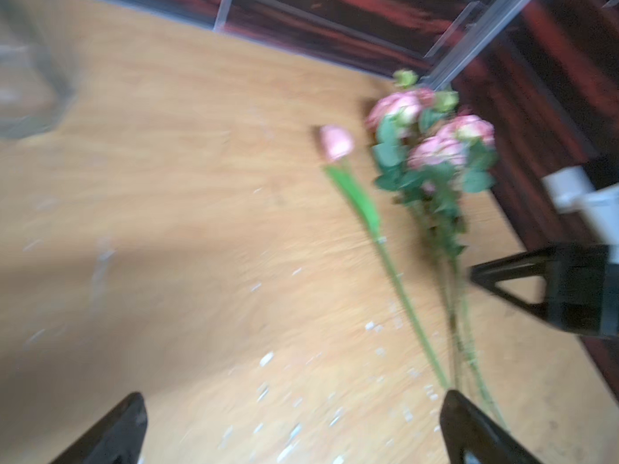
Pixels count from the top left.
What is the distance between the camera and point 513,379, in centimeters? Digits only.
39
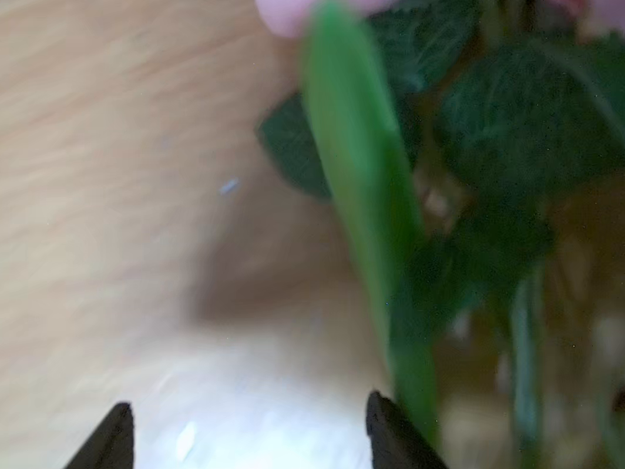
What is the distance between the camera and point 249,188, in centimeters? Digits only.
11
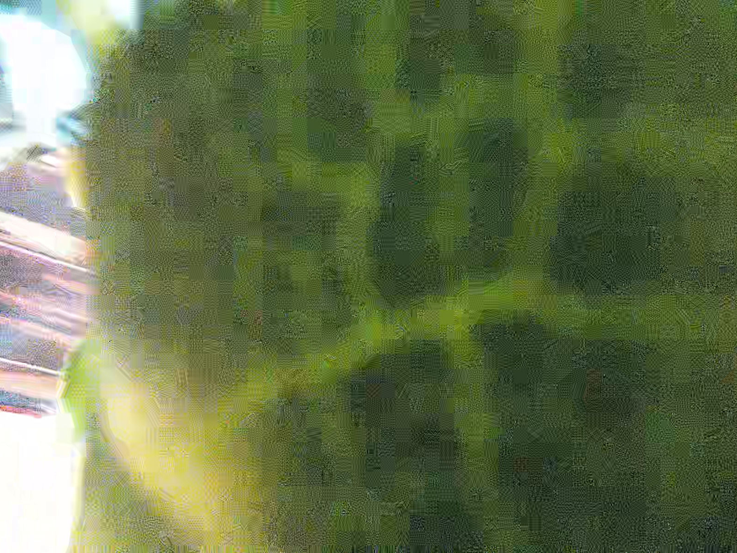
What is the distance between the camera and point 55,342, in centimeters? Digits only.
33
